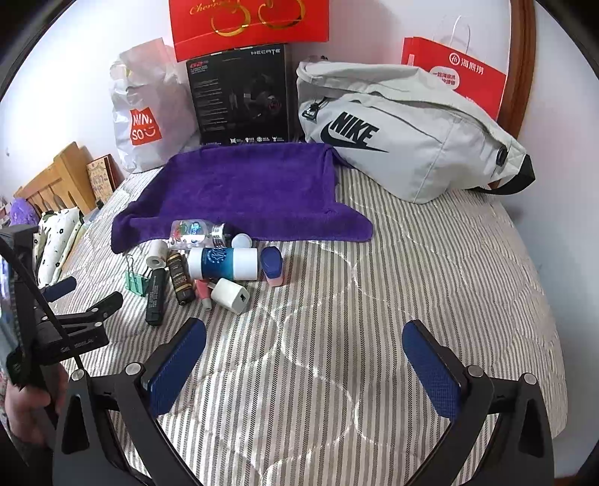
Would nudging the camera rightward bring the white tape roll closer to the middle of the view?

no

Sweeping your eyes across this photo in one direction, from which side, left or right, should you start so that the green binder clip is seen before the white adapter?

left

